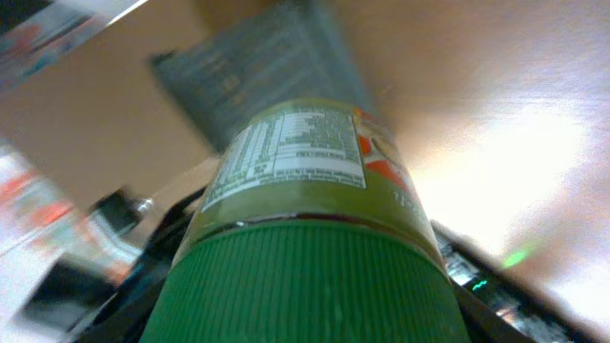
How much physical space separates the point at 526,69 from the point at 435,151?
23.7 cm

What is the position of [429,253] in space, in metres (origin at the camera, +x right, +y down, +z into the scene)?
(0.028, 0.019, 0.069)

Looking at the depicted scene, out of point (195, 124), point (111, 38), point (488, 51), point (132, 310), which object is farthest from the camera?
point (111, 38)

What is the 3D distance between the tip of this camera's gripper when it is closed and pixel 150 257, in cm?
25.4

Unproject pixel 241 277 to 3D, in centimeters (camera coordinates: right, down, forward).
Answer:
(-1.1, 1.9, 5.5)

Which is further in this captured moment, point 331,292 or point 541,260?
point 541,260

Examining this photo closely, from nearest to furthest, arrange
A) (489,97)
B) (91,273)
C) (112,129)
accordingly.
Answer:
(489,97)
(91,273)
(112,129)

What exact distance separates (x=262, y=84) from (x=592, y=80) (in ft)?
1.31

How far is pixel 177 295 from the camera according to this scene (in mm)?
62

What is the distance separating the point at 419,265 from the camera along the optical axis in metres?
0.06

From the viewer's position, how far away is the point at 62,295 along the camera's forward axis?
32.4 cm

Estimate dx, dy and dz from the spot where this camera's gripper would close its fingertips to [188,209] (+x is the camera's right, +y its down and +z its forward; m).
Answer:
(-0.146, 0.015, 0.301)

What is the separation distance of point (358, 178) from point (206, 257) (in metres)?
0.04

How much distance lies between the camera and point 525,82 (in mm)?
248

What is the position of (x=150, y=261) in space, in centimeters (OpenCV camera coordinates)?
(-14.7, 8.8, 29.6)

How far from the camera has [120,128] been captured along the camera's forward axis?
783 mm

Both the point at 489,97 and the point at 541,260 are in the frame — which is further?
the point at 541,260

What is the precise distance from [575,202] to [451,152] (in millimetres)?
162

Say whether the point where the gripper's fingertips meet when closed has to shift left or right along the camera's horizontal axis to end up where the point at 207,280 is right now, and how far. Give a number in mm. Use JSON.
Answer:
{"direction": "left", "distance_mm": 18}

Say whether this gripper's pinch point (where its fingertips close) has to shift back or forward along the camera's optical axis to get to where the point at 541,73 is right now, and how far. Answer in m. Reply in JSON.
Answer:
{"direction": "forward", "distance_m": 0.136}

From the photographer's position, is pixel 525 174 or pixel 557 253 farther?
pixel 557 253

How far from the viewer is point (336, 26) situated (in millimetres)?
511

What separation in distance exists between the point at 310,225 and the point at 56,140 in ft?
3.03

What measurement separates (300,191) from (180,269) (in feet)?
0.10

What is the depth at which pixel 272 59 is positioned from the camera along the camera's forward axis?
0.49 m

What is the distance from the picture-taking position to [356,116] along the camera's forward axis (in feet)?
0.33

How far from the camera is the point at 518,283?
47.9 centimetres
